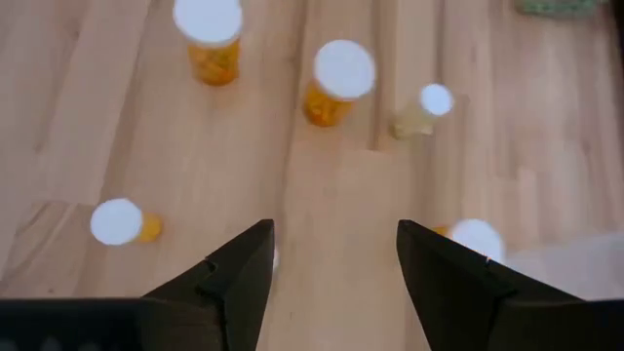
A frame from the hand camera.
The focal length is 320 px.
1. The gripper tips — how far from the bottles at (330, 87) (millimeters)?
140
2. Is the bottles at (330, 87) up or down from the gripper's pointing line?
up
